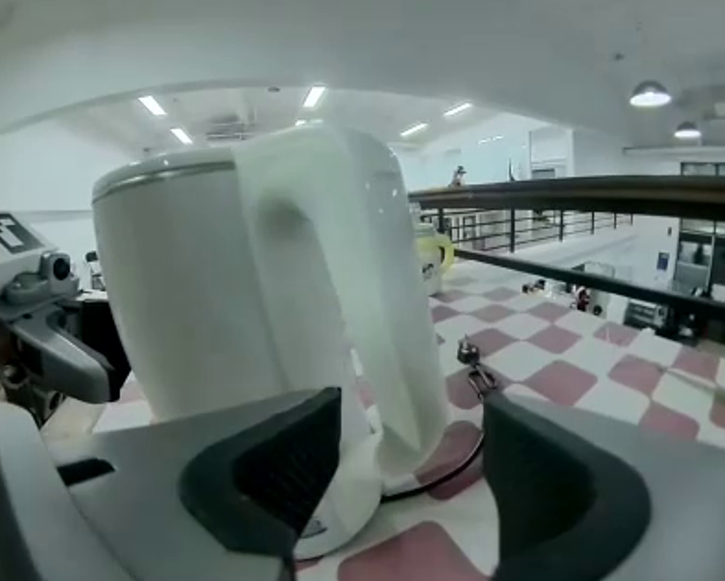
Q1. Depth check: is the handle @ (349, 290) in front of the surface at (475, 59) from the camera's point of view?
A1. yes

